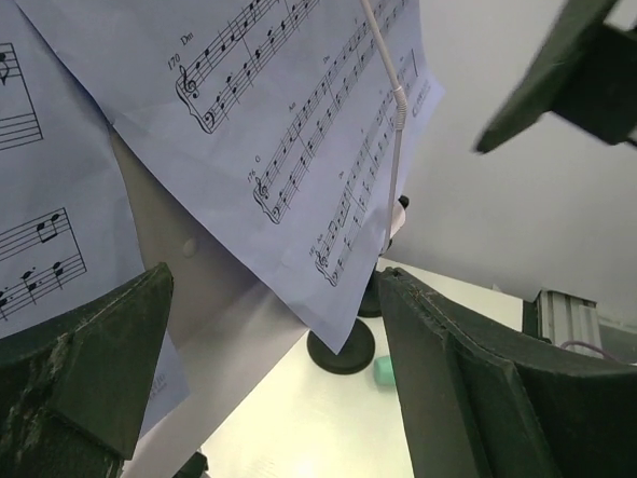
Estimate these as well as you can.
Q1. How far away is the sheet-music page at (235, 72) from the hand's fingertips? Report lengths in inches. Number only.
A1. 3.0

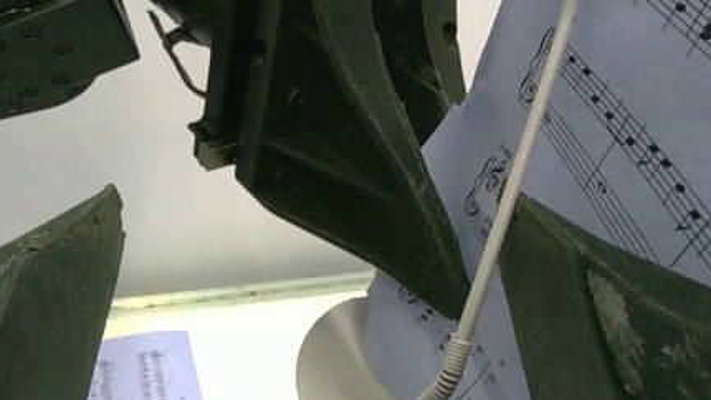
Q2. How far away is the sheet-music page at (698, 144) from the hand's fingertips? Report lengths in inches. Number only.
A2. 3.2

